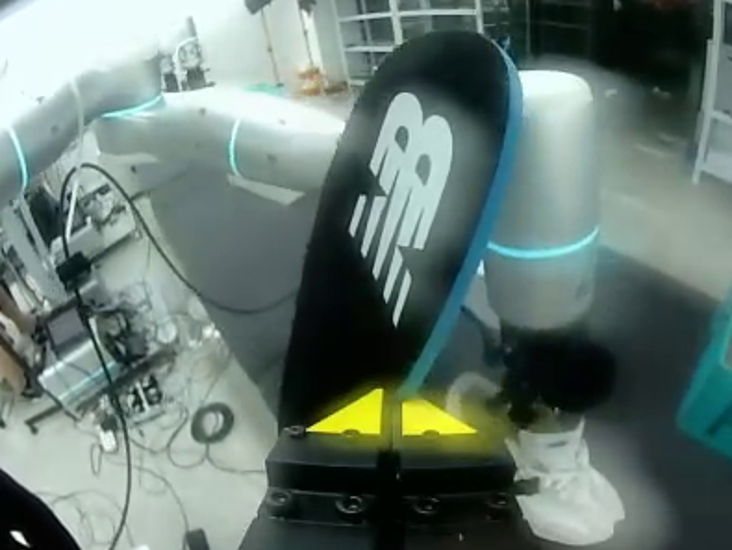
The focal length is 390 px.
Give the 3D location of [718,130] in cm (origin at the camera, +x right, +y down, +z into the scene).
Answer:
(247.5, -97.9, 177.6)

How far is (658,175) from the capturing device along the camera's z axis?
7.269 feet

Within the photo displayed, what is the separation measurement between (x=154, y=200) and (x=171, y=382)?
0.855m

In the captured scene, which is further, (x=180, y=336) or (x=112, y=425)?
(x=180, y=336)

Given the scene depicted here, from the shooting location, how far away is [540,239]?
248 mm

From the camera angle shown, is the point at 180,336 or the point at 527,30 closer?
the point at 180,336

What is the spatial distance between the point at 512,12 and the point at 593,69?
7.506ft

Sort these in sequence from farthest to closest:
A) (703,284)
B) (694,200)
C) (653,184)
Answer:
(653,184)
(694,200)
(703,284)

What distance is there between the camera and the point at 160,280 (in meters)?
2.324

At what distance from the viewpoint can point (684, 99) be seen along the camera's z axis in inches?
122.31

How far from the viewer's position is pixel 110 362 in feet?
5.151

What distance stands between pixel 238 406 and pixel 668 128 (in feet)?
13.616

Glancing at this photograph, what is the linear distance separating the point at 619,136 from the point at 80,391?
4.275 metres

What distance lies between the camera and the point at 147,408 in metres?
1.526

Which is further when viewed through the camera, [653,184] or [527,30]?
[527,30]

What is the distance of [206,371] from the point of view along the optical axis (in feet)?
5.558

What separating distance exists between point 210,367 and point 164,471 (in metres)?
0.555

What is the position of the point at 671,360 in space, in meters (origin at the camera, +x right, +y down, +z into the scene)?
(0.498, 0.153, 0.491)

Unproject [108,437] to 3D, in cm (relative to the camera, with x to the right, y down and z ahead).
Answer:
(-121.1, 77.6, 142.5)

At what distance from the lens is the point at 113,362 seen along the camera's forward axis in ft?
5.203

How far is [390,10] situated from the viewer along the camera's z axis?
3795 millimetres

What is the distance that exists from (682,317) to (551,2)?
551.1 cm

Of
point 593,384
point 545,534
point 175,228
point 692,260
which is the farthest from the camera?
point 692,260
